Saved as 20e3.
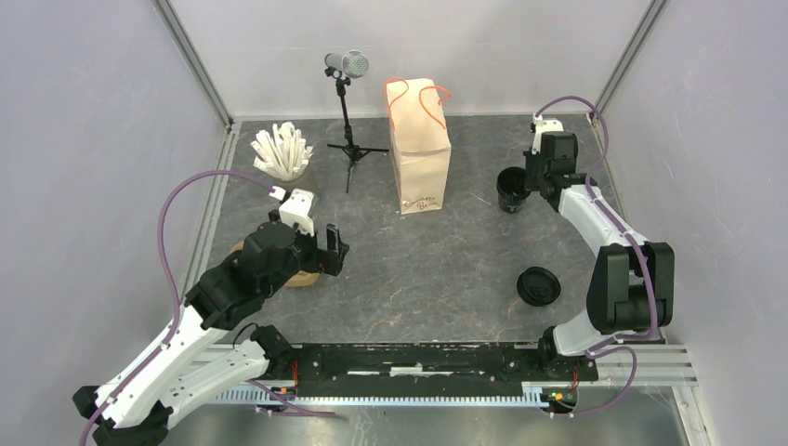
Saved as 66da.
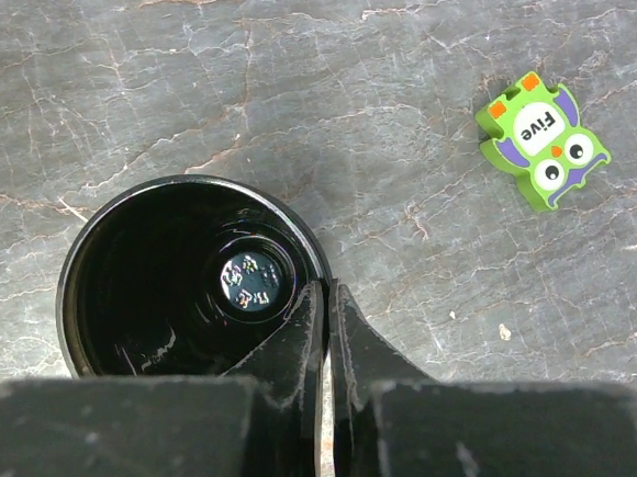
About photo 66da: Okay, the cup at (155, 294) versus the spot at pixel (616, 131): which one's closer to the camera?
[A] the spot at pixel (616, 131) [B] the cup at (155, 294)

B

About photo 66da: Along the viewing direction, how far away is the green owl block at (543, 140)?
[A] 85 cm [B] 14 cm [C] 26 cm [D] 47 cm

C

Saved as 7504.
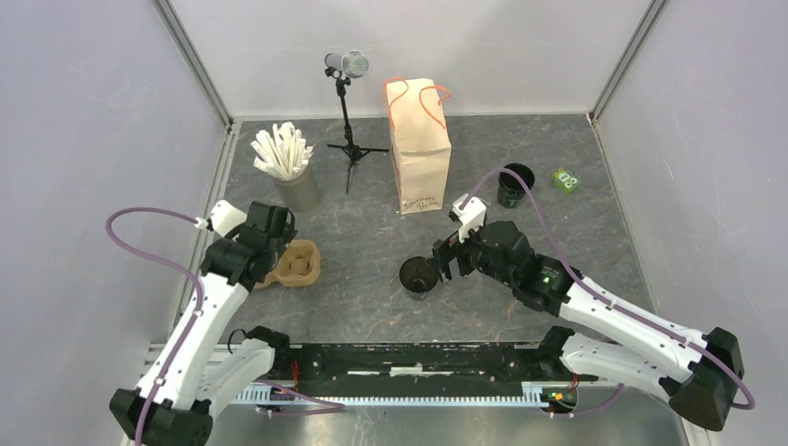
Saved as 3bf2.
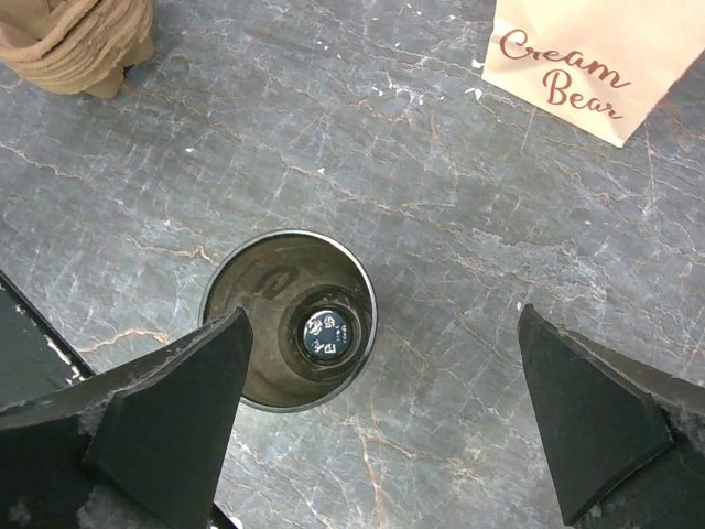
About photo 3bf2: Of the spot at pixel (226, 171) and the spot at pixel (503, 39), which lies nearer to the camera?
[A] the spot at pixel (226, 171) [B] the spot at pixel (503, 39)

B

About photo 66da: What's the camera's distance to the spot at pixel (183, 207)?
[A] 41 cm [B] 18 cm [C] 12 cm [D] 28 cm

B

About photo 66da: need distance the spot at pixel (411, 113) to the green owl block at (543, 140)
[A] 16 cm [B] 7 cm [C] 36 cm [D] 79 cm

B

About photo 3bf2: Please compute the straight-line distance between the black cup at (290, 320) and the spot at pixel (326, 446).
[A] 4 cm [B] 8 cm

B

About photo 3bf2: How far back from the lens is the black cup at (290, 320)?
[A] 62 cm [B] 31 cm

B

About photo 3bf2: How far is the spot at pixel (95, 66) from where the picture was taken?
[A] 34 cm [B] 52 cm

A

